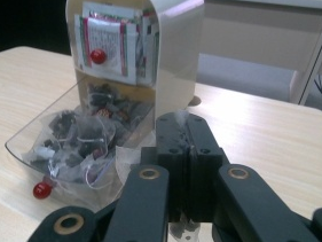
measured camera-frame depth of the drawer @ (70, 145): 30 centimeters
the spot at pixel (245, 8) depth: 134 centimeters
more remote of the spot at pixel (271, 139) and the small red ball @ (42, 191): the spot at pixel (271, 139)
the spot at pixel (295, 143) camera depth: 38 centimeters
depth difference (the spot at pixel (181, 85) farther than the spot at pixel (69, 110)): 5 centimeters
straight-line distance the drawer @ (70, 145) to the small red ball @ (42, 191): 7 centimeters
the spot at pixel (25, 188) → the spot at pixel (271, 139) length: 35 centimeters
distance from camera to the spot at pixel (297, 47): 136 centimeters
